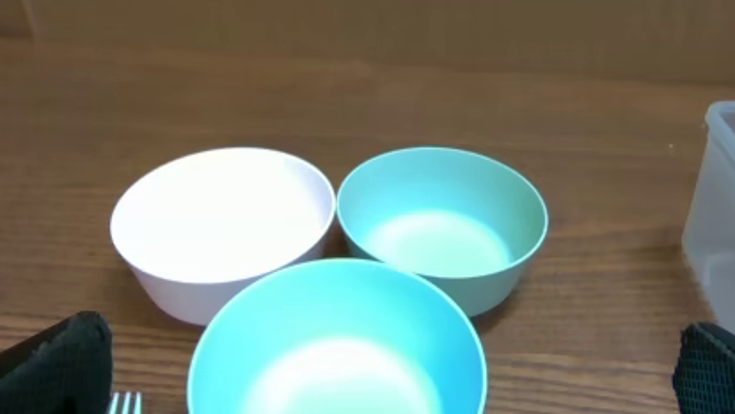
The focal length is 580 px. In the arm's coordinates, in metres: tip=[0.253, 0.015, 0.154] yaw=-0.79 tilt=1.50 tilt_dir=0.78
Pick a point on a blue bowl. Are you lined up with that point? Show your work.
Blue bowl: at (336, 370)
Going straight down, the gripper lands: below the picture
Error right in the picture ≈ -0.020 m
Error up in the picture ≈ 0.119 m
Picture right, in the arm's axes = (cos(yaw), sin(yaw)) = (cos(-0.79), sin(-0.79)) = (0.704, -0.710)
Picture up, in the arm's axes = (-sin(yaw), cos(yaw)) = (0.710, 0.704)
Move = error right * picture right + error up * picture up = -0.020 * (0.704, -0.710) + 0.119 * (0.710, 0.704) = (0.070, 0.098) m
Goal = tip + move = (0.253, 0.015) + (0.070, 0.098) = (0.323, 0.113) m
Length of the move = sqrt(0.070^2 + 0.098^2) = 0.120 m
Lined up (within 0.02 m)? 0.120 >= 0.02, so no
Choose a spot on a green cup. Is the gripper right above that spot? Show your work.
Green cup: at (442, 214)
Going straight down, the gripper lands: below the picture
Error right in the picture ≈ 0.038 m
Error up in the picture ≈ 0.243 m
Picture right, in the arm's axes = (cos(yaw), sin(yaw)) = (cos(-0.79), sin(-0.79)) = (0.704, -0.710)
Picture up, in the arm's axes = (-sin(yaw), cos(yaw)) = (0.710, 0.704)
Move = error right * picture right + error up * picture up = 0.038 * (0.704, -0.710) + 0.243 * (0.710, 0.704) = (0.199, 0.144) m
Goal = tip + move = (0.253, 0.015) + (0.199, 0.144) = (0.452, 0.159) m
Length of the move = sqrt(0.199^2 + 0.144^2) = 0.246 m
Lined up (within 0.02 m)? 0.246 >= 0.02, so no
